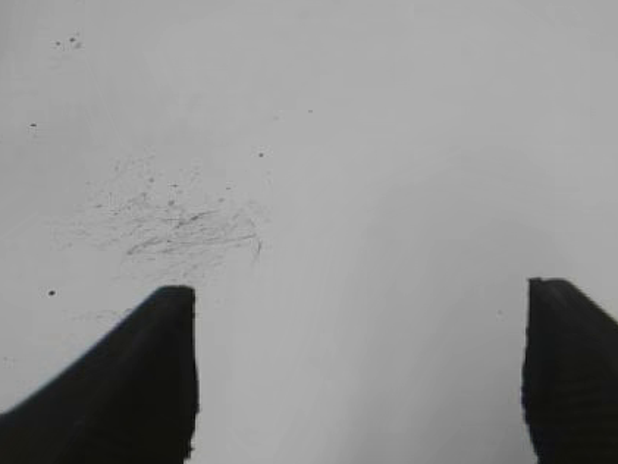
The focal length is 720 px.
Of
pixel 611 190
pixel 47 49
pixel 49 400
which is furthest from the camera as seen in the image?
pixel 47 49

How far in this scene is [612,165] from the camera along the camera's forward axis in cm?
41.0

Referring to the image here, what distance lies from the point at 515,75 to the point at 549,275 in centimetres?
14.6

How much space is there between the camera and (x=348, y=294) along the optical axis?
381 millimetres

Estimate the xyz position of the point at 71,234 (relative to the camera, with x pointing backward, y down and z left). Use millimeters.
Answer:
(-417, 1, 132)

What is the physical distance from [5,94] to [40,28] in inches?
2.44

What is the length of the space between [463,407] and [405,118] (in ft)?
0.600

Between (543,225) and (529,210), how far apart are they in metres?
0.012

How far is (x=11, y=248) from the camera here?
16.34 inches

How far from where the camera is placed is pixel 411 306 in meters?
0.374

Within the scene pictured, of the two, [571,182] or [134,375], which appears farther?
[571,182]

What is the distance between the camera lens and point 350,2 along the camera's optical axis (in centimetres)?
50.3

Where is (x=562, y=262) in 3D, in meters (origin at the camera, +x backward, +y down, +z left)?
(-0.380, 0.016, -0.137)

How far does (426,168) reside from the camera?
0.420 meters

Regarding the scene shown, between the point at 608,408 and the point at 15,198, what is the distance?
406 millimetres

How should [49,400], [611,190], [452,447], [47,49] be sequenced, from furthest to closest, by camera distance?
1. [47,49]
2. [611,190]
3. [452,447]
4. [49,400]

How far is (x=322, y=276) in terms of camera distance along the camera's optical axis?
389 millimetres

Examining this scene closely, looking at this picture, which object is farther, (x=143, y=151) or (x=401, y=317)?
(x=143, y=151)

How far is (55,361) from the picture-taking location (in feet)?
1.234

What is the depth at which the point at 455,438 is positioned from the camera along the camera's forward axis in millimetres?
338

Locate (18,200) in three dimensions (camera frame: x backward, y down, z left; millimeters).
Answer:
(-433, -19, 166)

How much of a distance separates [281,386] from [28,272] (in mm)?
154

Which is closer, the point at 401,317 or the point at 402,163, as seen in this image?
the point at 401,317
